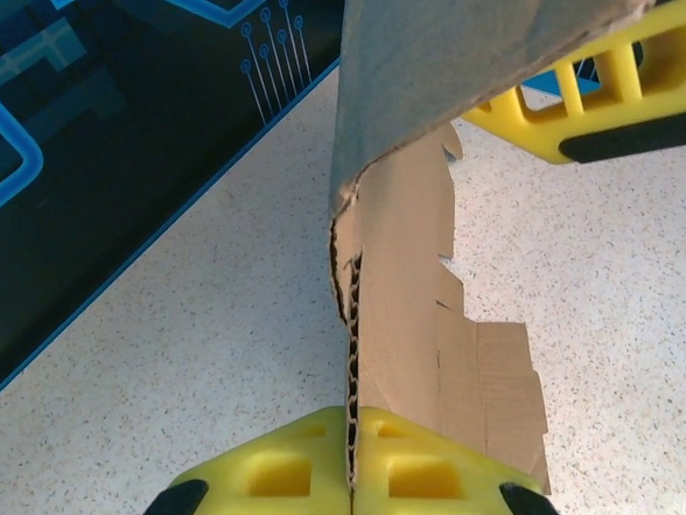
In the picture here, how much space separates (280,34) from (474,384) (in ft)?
1.654

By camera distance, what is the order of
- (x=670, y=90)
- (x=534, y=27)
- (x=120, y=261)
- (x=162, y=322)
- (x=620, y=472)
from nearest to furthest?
(x=534, y=27)
(x=670, y=90)
(x=620, y=472)
(x=162, y=322)
(x=120, y=261)

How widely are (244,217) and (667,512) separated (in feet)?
1.630

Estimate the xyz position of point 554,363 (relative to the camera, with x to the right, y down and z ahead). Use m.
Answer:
(0.198, 0.099, 0.419)

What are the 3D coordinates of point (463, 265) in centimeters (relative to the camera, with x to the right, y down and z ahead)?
(13.0, 0.9, 48.8)

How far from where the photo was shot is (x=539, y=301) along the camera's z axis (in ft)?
1.494

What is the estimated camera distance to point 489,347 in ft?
1.428

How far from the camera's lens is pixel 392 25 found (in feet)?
0.262

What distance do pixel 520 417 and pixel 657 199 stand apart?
30.6cm

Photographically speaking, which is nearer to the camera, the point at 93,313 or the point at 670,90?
the point at 670,90

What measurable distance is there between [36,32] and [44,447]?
0.375 meters

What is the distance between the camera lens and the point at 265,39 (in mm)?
595

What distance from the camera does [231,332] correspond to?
47.6 centimetres

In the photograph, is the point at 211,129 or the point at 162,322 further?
the point at 211,129

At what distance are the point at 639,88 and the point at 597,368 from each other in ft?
1.295

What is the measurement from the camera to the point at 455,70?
0.214 ft

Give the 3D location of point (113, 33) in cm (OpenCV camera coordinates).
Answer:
(-21.9, -21.3, 43.4)

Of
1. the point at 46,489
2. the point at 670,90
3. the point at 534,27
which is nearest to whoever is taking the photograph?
the point at 534,27

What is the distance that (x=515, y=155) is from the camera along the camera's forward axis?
22.28 inches

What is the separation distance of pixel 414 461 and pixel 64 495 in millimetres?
462

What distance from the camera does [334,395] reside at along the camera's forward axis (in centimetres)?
42.7

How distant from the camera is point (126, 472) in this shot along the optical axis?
1.340ft

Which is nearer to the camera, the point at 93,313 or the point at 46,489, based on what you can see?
the point at 46,489
